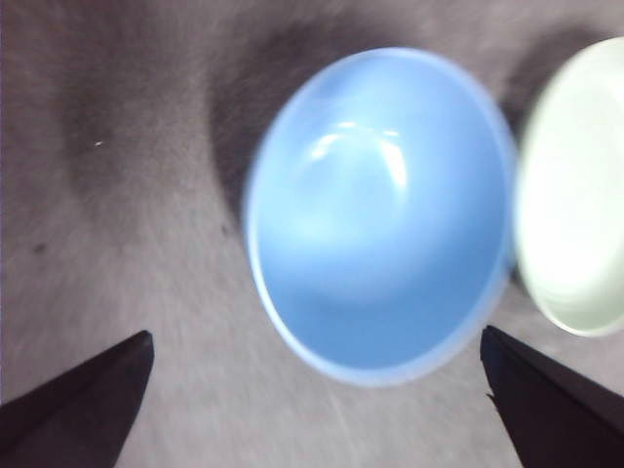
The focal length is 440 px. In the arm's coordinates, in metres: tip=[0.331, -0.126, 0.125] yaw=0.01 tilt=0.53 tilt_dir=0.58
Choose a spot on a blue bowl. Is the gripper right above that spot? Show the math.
Blue bowl: pixel (377, 210)
Where the gripper would land: (265, 304)
Error right in the image ≈ 0.082 m
Error up in the image ≈ 0.033 m
Image right, in the arm's axes = (cos(yaw), sin(yaw)) = (cos(0.01), sin(0.01)) = (1.000, 0.010)
Image up, in the arm's axes = (-sin(yaw), cos(yaw)) = (-0.010, 1.000)
Move = error right · image right + error up · image up = 0.082 · (1.000, 0.010) + 0.033 · (-0.010, 1.000) = (0.082, 0.034) m
Goal = tip + move = (0.331, -0.126) + (0.082, 0.034) = (0.413, -0.092) m
Length of the move = √(0.082² + 0.034²) = 0.089 m
Lined up (within 0.02 m)? 0.089 ≥ 0.02, so no
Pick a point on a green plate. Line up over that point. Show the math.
Green plate: pixel (570, 175)
Where the gripper would land: (265, 304)
Error right in the image ≈ 0.239 m
Error up in the image ≈ 0.055 m
Image right, in the arm's axes = (cos(yaw), sin(yaw)) = (cos(0.01), sin(0.01)) = (1.000, 0.010)
Image up, in the arm's axes = (-sin(yaw), cos(yaw)) = (-0.010, 1.000)
Move = error right · image right + error up · image up = 0.239 · (1.000, 0.010) + 0.055 · (-0.010, 1.000) = (0.238, 0.057) m
Goal = tip + move = (0.331, -0.126) + (0.238, 0.057) = (0.569, -0.069) m
Length of the move = √(0.238² + 0.057²) = 0.245 m
Lined up before the move (within 0.02 m)? 0.245 ≥ 0.02, so no
